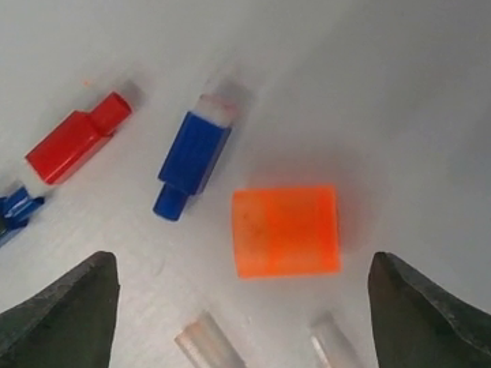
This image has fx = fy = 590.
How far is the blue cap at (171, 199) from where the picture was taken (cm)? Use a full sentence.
From the viewpoint of this photo, the blue cap at (171, 199) is 18.0 centimeters away.
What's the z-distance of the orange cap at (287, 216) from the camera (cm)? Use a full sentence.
The z-distance from the camera to the orange cap at (287, 216) is 17.2 centimeters.
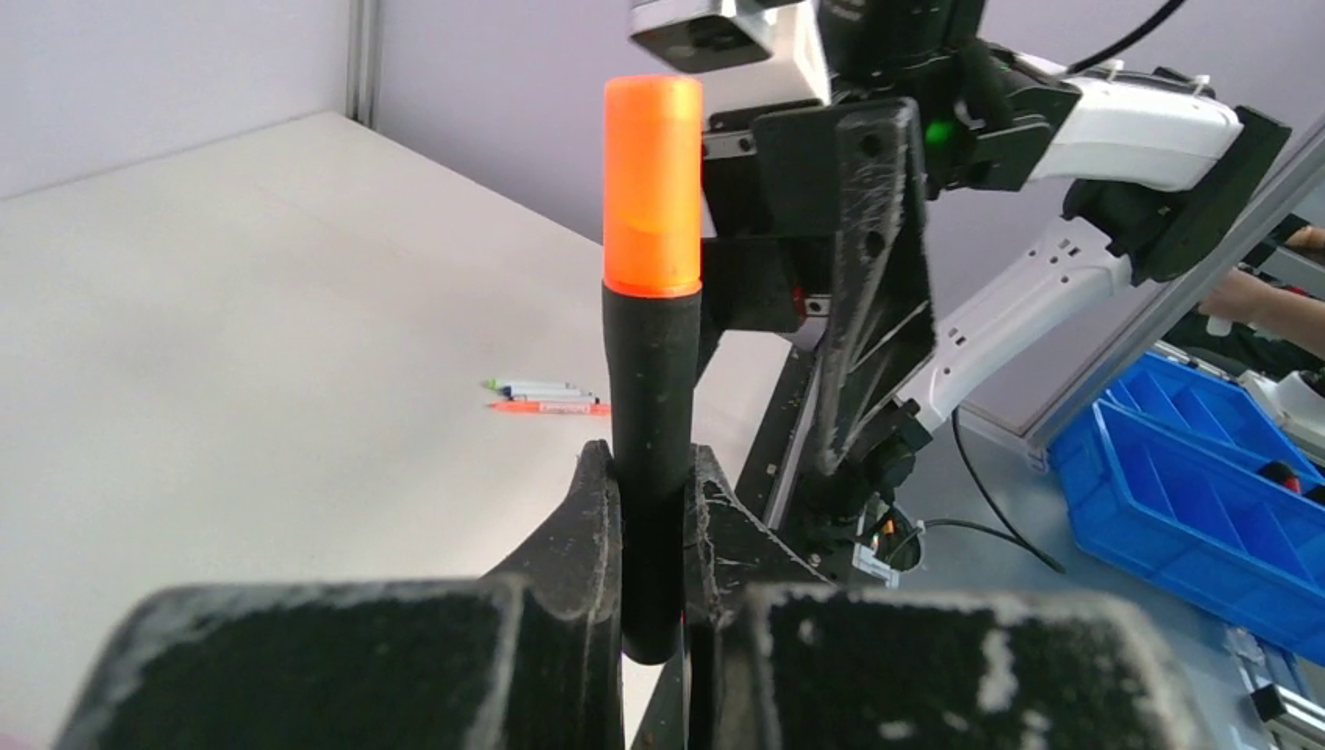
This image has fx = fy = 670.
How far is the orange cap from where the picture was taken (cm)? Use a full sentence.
From the viewpoint of this photo, the orange cap is 9.4 centimeters away.
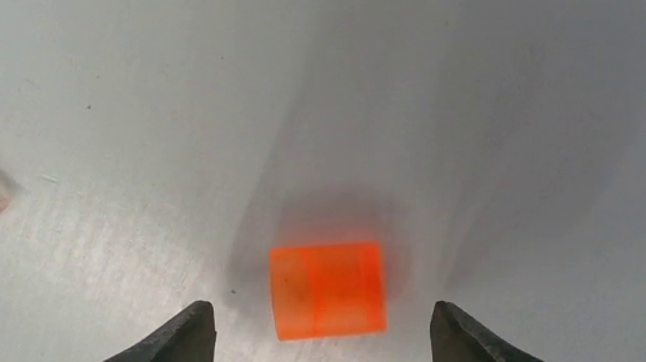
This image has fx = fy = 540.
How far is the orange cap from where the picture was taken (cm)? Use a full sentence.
From the viewpoint of this photo, the orange cap is 14.6 centimeters away.
